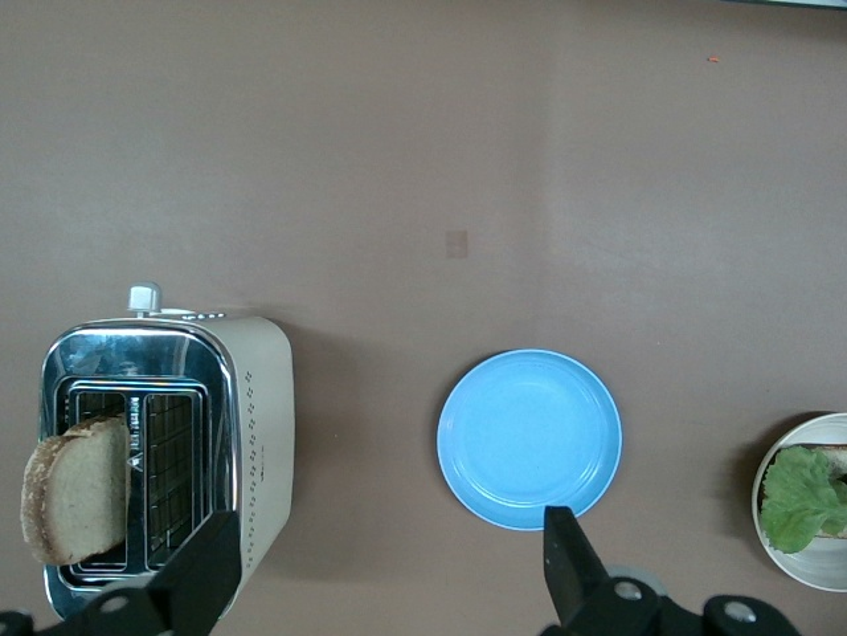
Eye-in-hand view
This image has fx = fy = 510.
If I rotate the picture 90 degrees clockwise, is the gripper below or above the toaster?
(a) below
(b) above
(a)
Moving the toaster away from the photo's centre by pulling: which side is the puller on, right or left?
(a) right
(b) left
(b)
